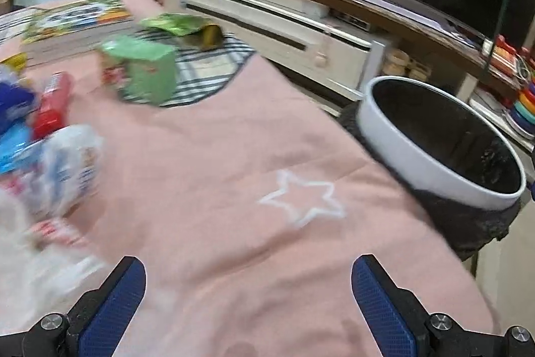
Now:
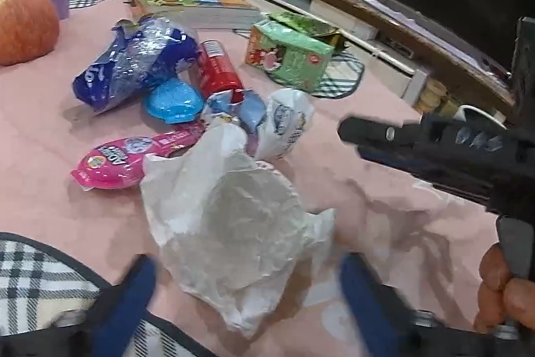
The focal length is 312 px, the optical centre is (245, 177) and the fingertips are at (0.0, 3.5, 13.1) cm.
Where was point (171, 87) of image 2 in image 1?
[11, 135]
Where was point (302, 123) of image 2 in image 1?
[90, 159]
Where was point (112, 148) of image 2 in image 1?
out of view
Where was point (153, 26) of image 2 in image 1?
out of view
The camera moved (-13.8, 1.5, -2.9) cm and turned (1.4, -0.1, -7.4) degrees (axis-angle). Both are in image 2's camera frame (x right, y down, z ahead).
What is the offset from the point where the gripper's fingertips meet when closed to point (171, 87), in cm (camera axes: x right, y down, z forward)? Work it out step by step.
Match in image 1: (11, 135)
Lens distortion: too large to triangulate
Depth by eye ≈ 24.0 cm
Right of the camera ≈ -6.0 cm
Down from the camera ≈ -7.3 cm
From the fingertips = (right, down, depth) − fingertips = (-6.0, -7.3, 24.0) − (0.0, 3.5, 13.1) = (-6.0, -10.8, 10.9) cm
Would closing now pinch that exact spot? no
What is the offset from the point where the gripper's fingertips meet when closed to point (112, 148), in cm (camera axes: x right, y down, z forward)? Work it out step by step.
Match in image 1: out of view, so can't triangulate
Depth by eye ≈ 17.7 cm
Right of the camera ≈ -8.1 cm
Down from the camera ≈ -1.8 cm
From the fingertips = (right, down, depth) − fingertips = (-8.1, -1.8, 17.7) − (0.0, 3.5, 13.1) = (-8.1, -5.3, 4.6) cm
Would closing now pinch that exact spot? no
